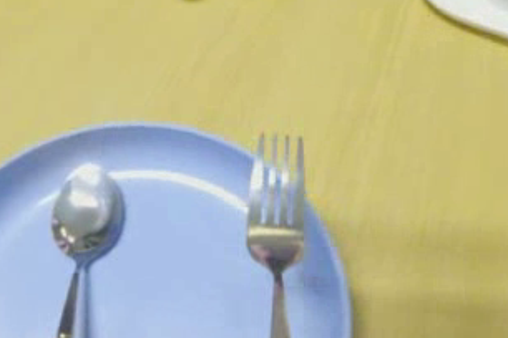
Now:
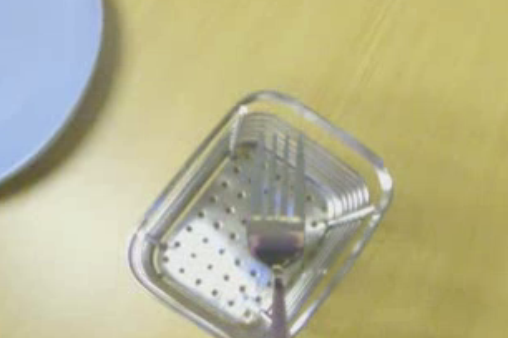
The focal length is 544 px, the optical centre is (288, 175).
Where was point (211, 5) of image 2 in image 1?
[424, 200]
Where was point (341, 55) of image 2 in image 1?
out of view
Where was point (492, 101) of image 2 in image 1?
out of view
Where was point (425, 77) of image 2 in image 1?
out of view
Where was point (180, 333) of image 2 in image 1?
out of view
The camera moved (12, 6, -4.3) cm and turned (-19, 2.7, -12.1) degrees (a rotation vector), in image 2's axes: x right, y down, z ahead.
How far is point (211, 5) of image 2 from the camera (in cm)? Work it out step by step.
Same point in image 1: (424, 200)
Lens distortion: too large to triangulate
Depth: about 34.1 cm
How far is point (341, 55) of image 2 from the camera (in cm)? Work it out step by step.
Same point in image 1: out of view, so can't triangulate
Depth: about 34.7 cm
